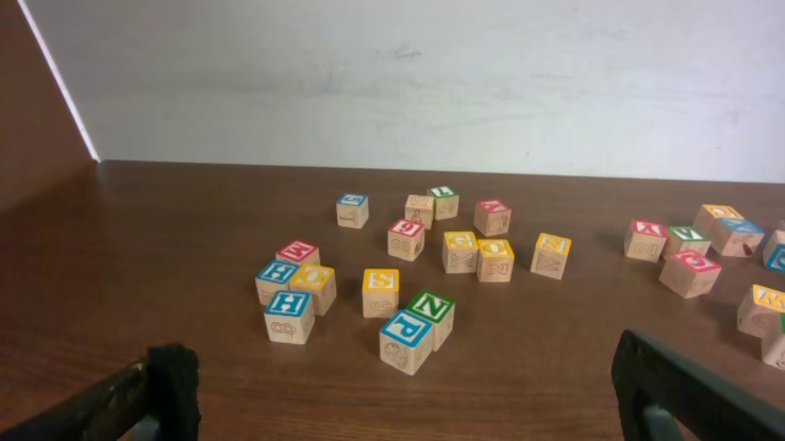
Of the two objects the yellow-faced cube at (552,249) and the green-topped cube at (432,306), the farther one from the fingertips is the yellow-faced cube.
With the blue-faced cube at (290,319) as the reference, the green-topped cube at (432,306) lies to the right in the picture.
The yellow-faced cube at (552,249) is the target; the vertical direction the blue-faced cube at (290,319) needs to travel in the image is up.
